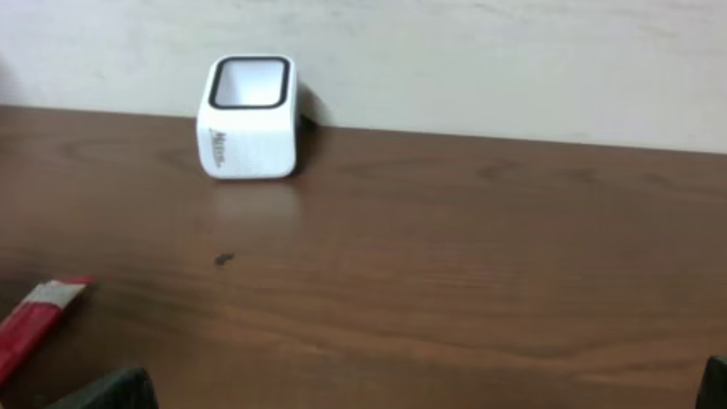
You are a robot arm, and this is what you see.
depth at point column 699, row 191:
479 millimetres
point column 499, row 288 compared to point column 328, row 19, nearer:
point column 499, row 288
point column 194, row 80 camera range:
641 millimetres
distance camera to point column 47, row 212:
480 millimetres
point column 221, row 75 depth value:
540 millimetres
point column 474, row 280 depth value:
378 millimetres
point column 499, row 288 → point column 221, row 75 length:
343 millimetres
